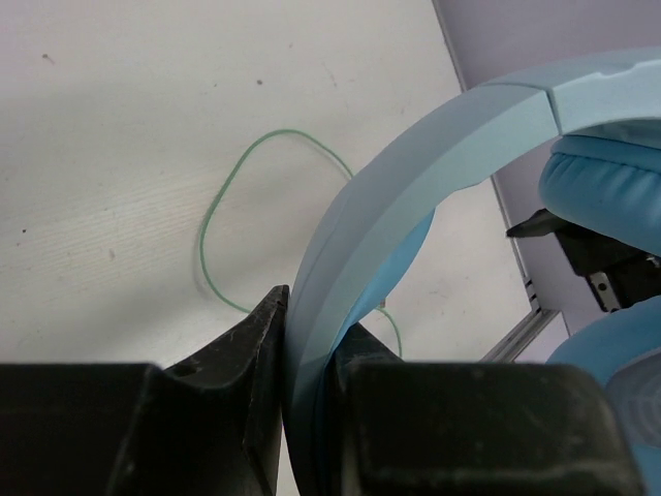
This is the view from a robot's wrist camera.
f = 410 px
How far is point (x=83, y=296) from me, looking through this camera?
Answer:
34.6 cm
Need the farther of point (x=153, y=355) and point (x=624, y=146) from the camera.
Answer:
point (x=153, y=355)
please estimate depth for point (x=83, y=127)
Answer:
35.8 cm
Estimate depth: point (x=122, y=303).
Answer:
36.2 cm
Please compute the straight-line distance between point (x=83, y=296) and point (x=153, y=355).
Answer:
8.1 cm
